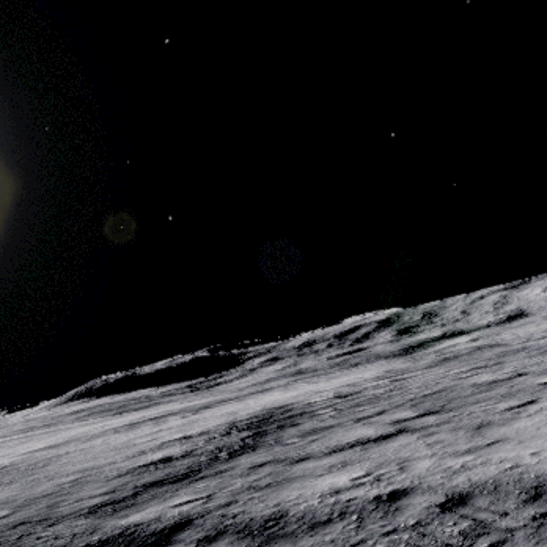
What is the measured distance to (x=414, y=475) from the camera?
9.96 metres

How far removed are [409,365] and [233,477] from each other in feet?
72.7

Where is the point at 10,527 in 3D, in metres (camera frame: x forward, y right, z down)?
(12.29, -6.80, 6.57)

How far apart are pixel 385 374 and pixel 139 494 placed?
18391mm

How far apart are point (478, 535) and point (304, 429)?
9.31 meters

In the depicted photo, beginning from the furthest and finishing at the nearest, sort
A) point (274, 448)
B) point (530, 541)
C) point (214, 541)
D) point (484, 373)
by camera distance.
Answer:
point (484, 373) > point (274, 448) > point (214, 541) > point (530, 541)

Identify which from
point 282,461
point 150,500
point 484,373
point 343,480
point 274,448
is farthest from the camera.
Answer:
point 484,373

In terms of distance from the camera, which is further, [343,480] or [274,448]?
[274,448]

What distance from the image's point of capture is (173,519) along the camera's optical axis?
10333mm

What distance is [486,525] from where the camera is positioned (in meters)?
7.78

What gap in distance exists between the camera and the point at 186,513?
10.6 m

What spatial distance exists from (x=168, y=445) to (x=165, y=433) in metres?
4.06

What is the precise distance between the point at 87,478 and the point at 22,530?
451 centimetres

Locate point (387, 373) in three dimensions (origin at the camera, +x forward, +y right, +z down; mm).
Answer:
(29866, 5951, 5608)

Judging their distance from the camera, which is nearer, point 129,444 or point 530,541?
point 530,541

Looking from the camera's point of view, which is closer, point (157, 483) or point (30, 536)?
point (30, 536)

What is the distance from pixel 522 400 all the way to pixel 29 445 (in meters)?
33.1

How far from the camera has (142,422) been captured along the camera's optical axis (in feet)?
110

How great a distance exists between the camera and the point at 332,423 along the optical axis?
54.5 feet

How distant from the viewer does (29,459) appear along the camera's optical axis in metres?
24.2

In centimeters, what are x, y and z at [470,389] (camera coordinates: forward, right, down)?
(1732, 592, 364)

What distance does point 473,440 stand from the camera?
1133cm

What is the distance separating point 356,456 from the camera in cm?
1212
